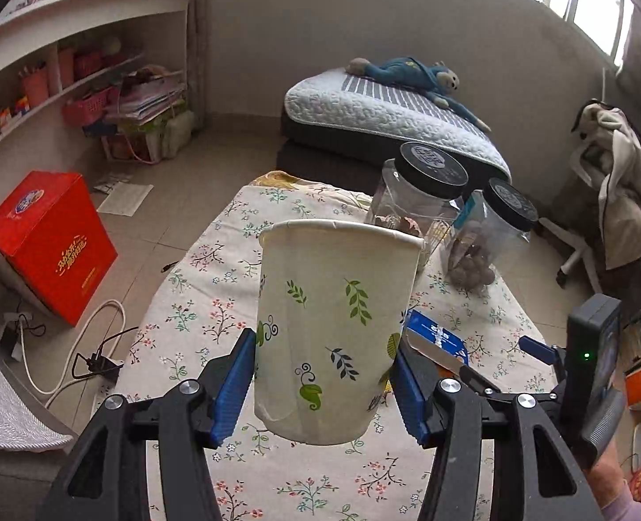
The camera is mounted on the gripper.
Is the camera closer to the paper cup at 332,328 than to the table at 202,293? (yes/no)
Yes

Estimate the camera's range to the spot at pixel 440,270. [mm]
About 402 mm

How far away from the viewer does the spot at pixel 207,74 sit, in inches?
About 37.0 in

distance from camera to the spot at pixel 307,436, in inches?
About 3.5 in

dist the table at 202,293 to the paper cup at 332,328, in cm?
About 27.5 cm

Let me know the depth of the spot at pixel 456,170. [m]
About 0.289 m

